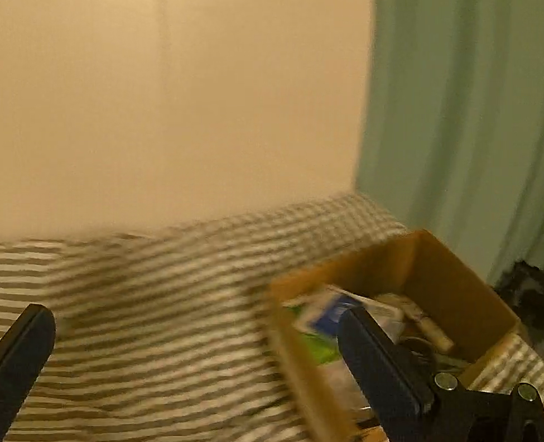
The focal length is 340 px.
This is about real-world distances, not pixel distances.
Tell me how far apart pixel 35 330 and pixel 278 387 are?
31.1cm

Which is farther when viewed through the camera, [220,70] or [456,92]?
[456,92]

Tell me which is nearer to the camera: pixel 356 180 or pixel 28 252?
pixel 28 252

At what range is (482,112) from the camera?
0.72 meters

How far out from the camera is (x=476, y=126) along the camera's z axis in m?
0.74

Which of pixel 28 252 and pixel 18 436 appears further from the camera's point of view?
pixel 28 252

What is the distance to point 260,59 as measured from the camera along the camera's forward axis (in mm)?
423

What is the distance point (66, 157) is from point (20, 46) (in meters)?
0.16

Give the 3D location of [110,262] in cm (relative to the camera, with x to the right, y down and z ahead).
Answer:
(-21.4, 5.8, 42.3)

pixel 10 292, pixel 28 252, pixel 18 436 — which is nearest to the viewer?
pixel 18 436

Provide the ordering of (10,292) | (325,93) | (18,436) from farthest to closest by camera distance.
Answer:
(325,93) → (10,292) → (18,436)

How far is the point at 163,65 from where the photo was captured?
37.5 centimetres

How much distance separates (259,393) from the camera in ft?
1.10

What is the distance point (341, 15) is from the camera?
0.43m

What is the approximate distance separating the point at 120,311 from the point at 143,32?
347 mm

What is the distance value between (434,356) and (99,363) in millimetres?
385

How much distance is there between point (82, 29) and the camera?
30.7cm

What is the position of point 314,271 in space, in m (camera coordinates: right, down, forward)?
(0.045, 0.051, 0.349)

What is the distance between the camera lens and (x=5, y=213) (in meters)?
0.38

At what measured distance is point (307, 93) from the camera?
0.48 m

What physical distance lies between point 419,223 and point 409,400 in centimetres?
89.7

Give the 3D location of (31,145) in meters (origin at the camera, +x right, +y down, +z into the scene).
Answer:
(-0.300, -0.096, 0.351)

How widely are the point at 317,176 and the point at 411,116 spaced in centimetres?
28.9
